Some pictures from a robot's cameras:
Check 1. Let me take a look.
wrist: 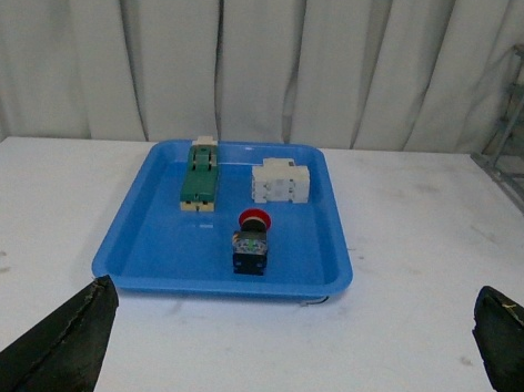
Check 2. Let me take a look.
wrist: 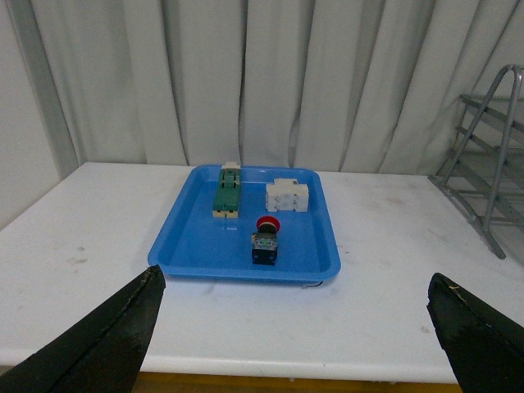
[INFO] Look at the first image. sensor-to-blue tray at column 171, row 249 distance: 52 centimeters.
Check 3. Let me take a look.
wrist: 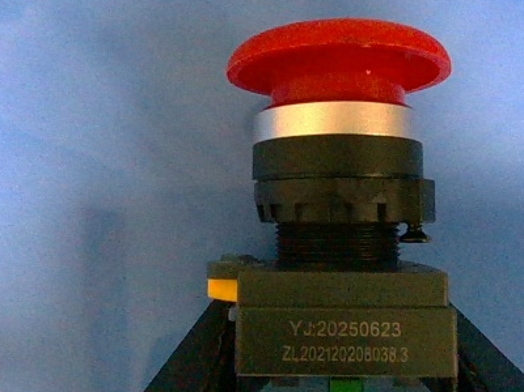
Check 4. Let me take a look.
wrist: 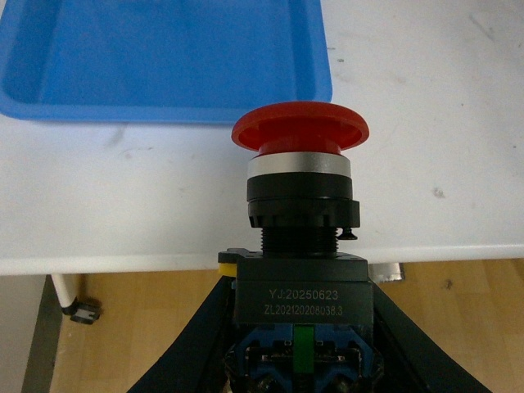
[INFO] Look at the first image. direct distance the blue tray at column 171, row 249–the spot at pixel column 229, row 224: 8 centimeters.
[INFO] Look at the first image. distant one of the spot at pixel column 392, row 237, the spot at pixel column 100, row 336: The spot at pixel column 392, row 237.
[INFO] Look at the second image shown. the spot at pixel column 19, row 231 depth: 53 centimeters.
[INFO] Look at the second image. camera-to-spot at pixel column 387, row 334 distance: 39 centimeters.
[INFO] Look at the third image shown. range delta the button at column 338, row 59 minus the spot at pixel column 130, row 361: -3 centimeters.
